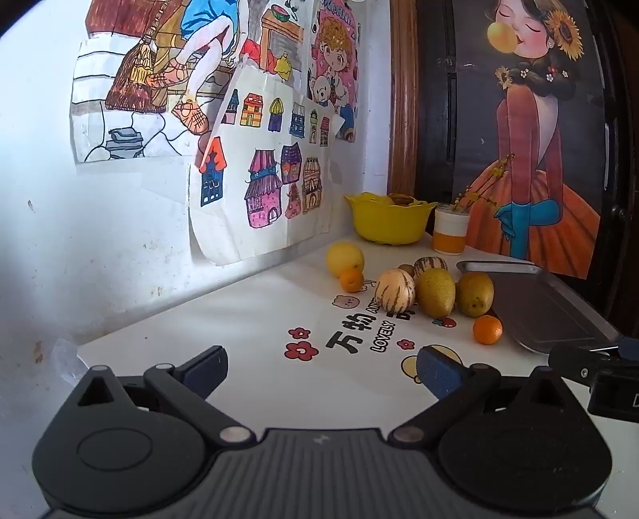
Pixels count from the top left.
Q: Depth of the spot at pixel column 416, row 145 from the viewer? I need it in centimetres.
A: 69.3 cm
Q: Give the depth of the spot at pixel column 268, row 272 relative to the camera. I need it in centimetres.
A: 42.3 cm
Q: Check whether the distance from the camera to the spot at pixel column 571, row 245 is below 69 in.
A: Yes
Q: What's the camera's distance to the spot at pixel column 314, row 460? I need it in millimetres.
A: 51 mm
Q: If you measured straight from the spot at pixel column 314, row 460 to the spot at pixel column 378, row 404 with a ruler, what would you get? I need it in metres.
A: 0.169 m
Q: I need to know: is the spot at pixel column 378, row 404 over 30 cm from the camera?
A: No
